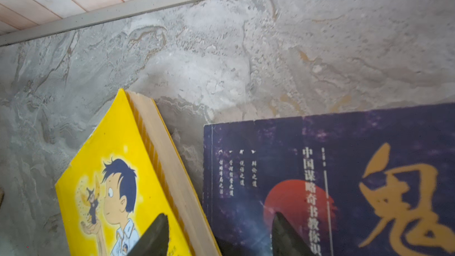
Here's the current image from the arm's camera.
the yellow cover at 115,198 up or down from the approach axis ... down
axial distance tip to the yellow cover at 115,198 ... 40 mm
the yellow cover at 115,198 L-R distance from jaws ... 83 mm to the left
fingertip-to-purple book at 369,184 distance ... 74 mm
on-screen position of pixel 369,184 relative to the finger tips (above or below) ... above
